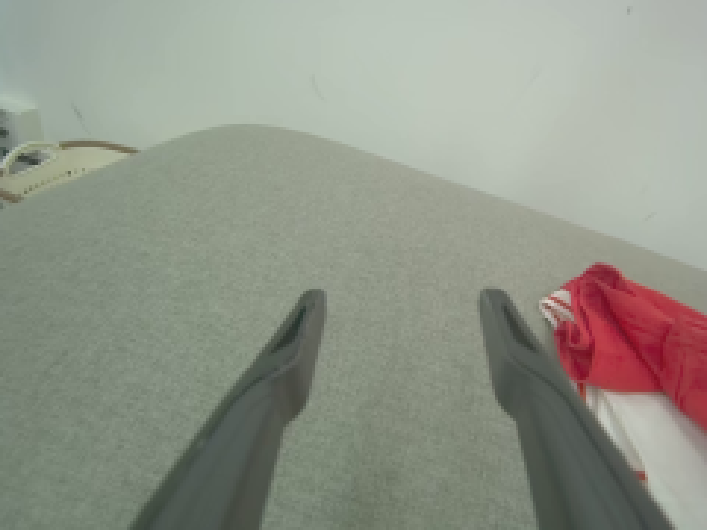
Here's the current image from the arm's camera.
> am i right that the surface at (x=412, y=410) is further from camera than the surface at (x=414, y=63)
no
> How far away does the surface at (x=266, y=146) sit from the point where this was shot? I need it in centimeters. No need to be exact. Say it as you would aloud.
forty-one centimetres
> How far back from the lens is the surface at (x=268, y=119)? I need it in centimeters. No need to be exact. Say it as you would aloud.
sixty-five centimetres
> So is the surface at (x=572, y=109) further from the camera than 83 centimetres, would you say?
no
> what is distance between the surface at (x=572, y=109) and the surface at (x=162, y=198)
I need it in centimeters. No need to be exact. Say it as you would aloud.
fifty-three centimetres
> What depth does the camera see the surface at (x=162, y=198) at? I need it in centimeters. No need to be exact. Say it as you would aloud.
thirty centimetres
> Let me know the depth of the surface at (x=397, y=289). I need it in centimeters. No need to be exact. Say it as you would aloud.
twenty-five centimetres
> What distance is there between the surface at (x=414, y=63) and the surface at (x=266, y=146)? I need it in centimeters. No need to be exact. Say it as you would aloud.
twenty-eight centimetres
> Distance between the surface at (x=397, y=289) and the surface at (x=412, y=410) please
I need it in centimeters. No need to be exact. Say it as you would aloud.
eight centimetres
